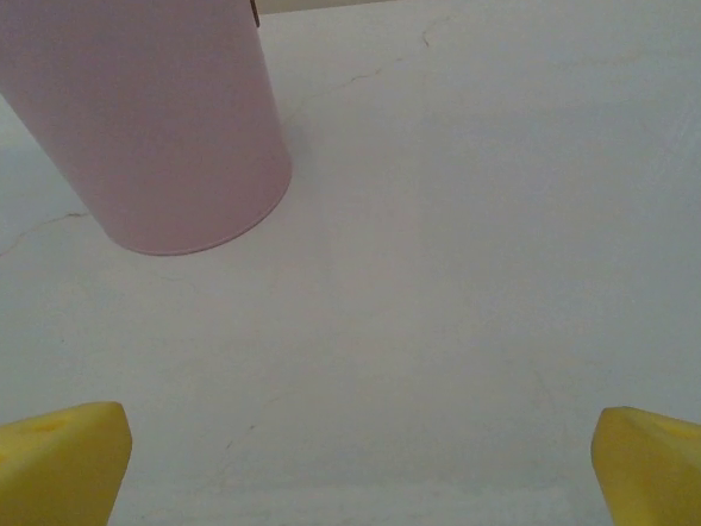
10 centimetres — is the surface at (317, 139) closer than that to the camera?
no
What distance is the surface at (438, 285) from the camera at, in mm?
196 millimetres
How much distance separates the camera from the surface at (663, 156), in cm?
23.2 centimetres
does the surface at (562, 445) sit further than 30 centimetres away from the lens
no
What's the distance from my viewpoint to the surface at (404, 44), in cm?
33.2 centimetres
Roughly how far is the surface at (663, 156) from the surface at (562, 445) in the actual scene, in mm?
165 millimetres
